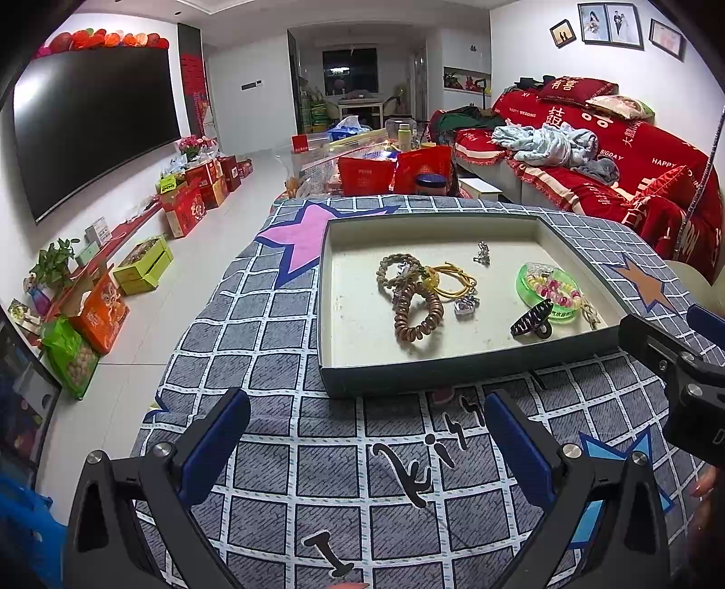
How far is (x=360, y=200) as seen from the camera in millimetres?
440

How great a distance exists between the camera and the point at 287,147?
76.1 cm

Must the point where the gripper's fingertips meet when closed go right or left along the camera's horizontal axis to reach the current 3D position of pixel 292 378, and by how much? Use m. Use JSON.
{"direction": "left", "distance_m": 0.055}

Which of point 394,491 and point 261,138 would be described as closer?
point 394,491

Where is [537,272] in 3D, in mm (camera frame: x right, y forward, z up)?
(180, 251, 39)

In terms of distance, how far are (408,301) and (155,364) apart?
3.734 ft

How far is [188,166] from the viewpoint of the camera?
1.908 meters

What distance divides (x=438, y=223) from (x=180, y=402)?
0.332 metres

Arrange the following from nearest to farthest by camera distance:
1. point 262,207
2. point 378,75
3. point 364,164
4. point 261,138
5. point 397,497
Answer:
point 397,497
point 364,164
point 262,207
point 261,138
point 378,75

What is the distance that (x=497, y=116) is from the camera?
2.133m

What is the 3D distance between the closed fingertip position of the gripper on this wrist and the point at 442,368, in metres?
0.064

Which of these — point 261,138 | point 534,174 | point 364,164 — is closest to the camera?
point 364,164

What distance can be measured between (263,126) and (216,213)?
2.767 meters

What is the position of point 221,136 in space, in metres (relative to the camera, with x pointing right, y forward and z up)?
(-2.399, 3.530, 2.895)

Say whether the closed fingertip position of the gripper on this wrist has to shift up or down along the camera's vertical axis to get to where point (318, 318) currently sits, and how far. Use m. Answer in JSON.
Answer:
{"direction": "up", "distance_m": 0.029}

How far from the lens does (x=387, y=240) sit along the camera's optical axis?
0.329 meters

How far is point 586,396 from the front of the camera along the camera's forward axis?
0.163m

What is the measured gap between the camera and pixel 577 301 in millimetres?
200

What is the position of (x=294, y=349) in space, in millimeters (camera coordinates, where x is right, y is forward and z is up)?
(-57, 220, -32)

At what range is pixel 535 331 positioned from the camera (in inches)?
8.31

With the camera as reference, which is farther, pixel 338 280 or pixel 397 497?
pixel 338 280

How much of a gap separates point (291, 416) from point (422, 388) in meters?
0.092

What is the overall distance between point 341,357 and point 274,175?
3.089 meters

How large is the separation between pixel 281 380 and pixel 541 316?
0.214 meters

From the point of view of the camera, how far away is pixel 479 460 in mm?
145

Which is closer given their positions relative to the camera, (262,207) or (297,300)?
(297,300)

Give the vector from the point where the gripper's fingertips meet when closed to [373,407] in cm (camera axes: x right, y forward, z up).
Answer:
(0.6, 4.9, -3.0)
